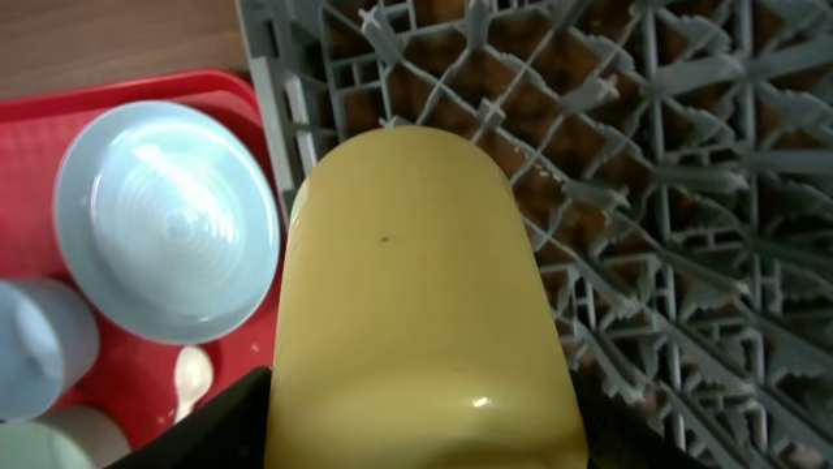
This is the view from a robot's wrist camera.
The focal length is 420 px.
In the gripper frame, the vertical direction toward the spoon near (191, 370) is down.
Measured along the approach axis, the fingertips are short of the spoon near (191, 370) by 0.195 m.
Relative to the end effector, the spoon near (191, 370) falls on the left.
